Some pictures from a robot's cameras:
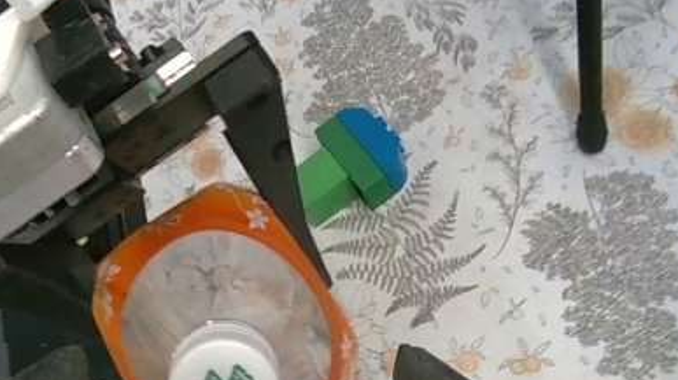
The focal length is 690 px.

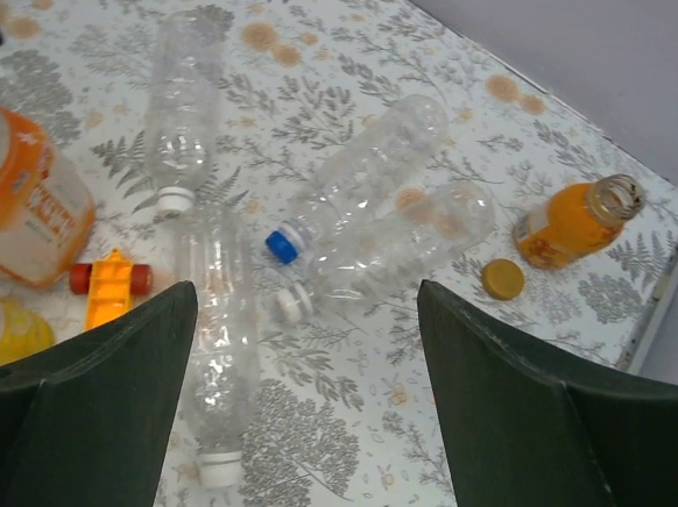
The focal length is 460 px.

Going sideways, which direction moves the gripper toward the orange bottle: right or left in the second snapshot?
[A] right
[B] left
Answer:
A
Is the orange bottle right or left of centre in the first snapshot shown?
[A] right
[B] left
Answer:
B
